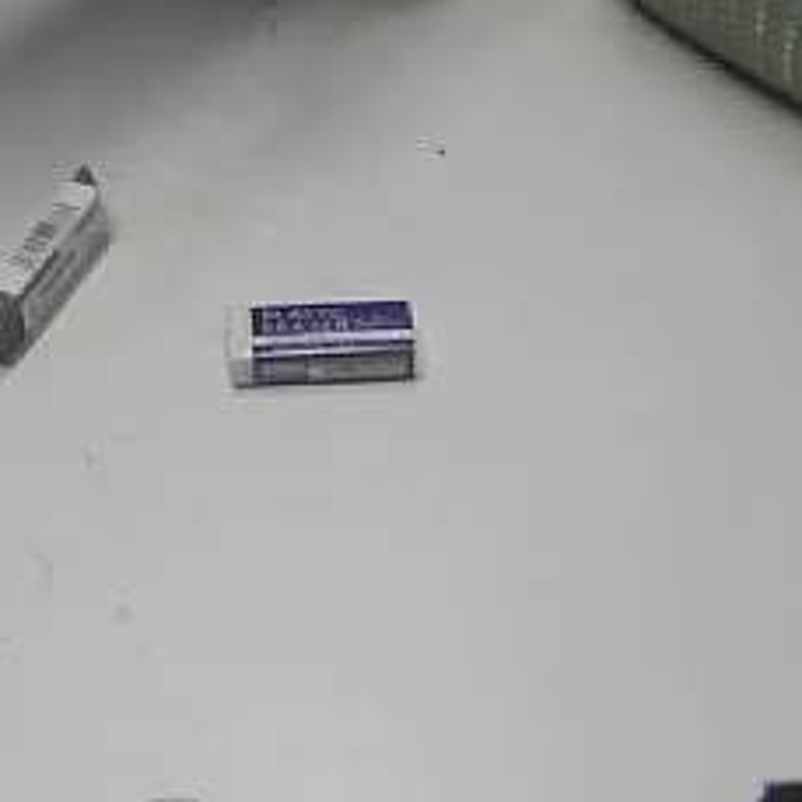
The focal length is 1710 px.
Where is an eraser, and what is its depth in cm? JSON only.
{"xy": [348, 341], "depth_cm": 43.9}
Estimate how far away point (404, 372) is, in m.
0.45
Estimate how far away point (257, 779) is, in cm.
37.2
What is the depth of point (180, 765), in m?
0.37
